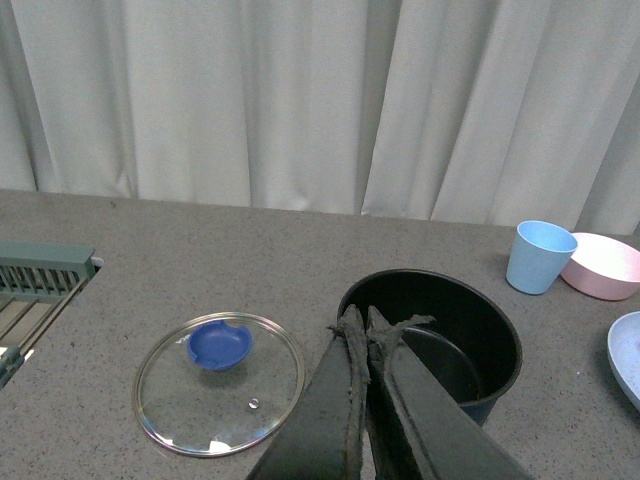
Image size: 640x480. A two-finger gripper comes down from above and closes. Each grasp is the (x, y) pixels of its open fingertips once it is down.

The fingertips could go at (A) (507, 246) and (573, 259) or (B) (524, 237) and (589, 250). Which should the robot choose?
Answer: A

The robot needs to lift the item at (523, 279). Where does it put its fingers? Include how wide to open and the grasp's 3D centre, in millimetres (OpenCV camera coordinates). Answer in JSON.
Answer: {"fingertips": [[506, 241], [575, 265]], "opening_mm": 90, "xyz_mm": [304, 8, 547]}

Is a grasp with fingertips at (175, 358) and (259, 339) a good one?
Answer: Yes

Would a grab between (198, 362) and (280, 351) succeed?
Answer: No

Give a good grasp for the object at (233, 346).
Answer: [[178, 371], [263, 357]]

